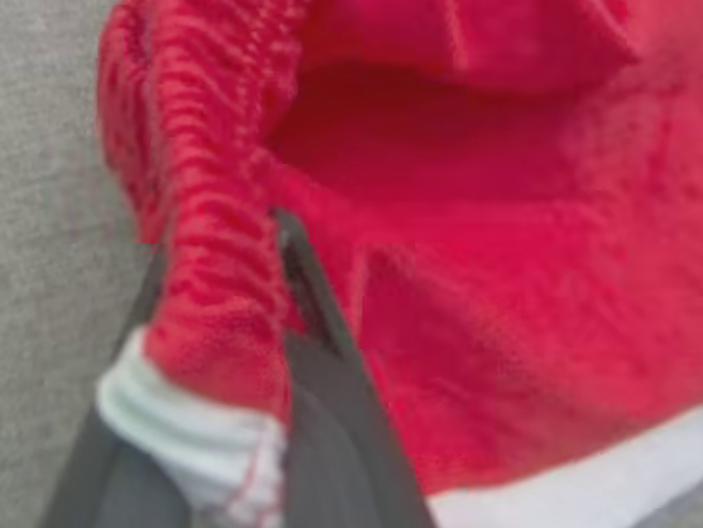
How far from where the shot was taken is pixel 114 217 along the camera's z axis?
142 mm

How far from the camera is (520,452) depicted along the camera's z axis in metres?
0.132

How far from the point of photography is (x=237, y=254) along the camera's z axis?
8.0 centimetres

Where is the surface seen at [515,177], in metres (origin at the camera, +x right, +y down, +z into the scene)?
(0.027, -0.015, 0.140)

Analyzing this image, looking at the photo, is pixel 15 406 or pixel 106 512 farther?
pixel 15 406

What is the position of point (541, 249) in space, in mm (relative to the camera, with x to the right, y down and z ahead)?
(30, -3, 137)

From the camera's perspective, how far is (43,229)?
0.450ft

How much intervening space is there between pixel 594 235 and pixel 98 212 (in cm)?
8.5

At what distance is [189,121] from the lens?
0.287 feet

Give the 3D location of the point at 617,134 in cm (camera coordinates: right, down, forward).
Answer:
(4.4, -2.2, 13.9)

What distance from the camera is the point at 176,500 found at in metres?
0.067

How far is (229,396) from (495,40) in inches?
2.92

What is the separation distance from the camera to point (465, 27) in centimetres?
11.9

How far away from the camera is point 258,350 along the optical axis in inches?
2.92

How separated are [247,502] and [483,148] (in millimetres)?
88

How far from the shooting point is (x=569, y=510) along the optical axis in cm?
13.4

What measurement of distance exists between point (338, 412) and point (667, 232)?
0.285 feet
